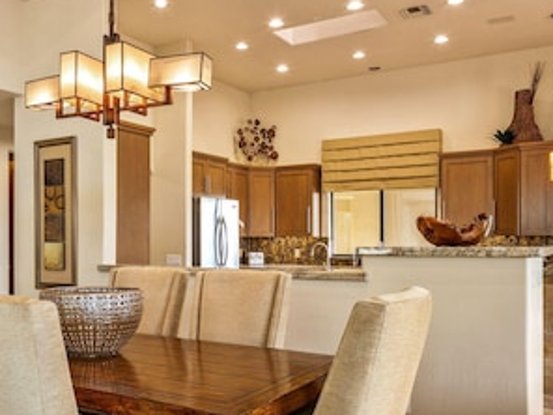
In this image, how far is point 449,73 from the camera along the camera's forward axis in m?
7.40

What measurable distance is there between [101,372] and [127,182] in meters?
3.10

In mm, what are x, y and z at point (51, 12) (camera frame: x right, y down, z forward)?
(-1874, -1624, 4884)

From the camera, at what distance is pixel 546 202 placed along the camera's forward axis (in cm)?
669

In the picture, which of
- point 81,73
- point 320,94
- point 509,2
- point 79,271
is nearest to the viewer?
point 81,73

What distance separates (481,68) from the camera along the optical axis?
727 centimetres

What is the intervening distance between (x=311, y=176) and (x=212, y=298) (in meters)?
4.89

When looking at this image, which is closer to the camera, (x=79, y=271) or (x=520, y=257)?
(x=520, y=257)

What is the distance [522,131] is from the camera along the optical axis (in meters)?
6.87

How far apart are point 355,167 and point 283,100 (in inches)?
53.8

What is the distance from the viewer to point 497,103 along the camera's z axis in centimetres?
719

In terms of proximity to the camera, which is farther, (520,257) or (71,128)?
(71,128)

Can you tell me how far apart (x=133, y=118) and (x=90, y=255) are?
1.42 m

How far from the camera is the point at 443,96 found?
741cm

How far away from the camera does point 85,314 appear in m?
2.32

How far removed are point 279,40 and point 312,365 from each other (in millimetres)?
4517

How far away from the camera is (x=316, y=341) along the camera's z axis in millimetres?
3823

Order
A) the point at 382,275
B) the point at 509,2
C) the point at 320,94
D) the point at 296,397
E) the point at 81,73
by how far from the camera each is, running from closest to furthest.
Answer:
the point at 296,397
the point at 81,73
the point at 382,275
the point at 509,2
the point at 320,94

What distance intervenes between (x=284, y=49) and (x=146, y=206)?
7.98ft

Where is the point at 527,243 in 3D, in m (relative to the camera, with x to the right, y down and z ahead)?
(2.60, 0.39, 6.97)

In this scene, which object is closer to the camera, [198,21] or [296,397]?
[296,397]

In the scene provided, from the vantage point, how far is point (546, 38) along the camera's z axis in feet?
22.0

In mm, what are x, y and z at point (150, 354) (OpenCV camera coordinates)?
(-542, 625, 2536)
